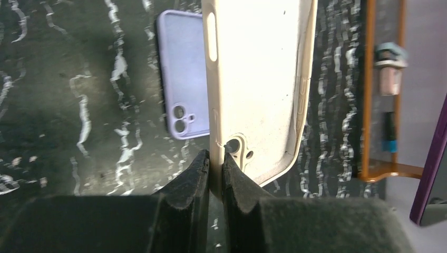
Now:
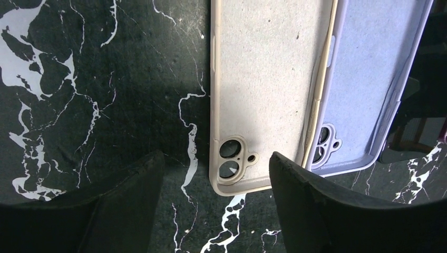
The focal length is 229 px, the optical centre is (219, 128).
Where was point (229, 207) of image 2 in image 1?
[121, 162]
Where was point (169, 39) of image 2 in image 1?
[62, 42]
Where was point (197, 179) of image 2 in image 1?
[91, 137]
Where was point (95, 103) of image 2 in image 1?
[7, 77]
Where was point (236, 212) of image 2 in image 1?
[127, 167]
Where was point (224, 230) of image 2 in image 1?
[119, 183]
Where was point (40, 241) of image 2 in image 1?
on the gripper
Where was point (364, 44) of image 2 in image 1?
[189, 50]
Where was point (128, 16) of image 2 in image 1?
[33, 27]
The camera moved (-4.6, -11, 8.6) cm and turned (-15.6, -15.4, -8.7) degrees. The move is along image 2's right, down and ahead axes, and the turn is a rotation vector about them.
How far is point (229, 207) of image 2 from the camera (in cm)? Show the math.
In image 1: (121, 162)
Lens distortion: small
Corrected for the turn = (121, 162) rotated by (15.6, 15.4, 8.7) degrees = (189, 89)
Disparity in y = 89 − 207 = -118 px
Pixels from centre = 89 − 128 = -39 px
Depth = (focal length × move down − pixels from centre × move ahead) / disparity = (229 × (-11) − (-39) × 8.6) / (-118) = (-2519 − (-335.4)) / (-118) = -2183.6 / (-118) = 18.5 cm
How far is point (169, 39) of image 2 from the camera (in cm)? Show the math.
In image 1: (62, 42)
Lens distortion: small
Corrected for the turn = (62, 42) rotated by (15.6, 15.4, 8.7) degrees = (142, -41)
Disparity in y = -41 − 39 = -80 px
Pixels from centre = -41 − 128 = -169 px
Depth = (focal length × move down − pixels from centre × move ahead) / disparity = (229 × (-11) − (-169) × 8.6) / (-80) = (-2519 − (-1453.4)) / (-80) = -1065.6 / (-80) = 13.3 cm
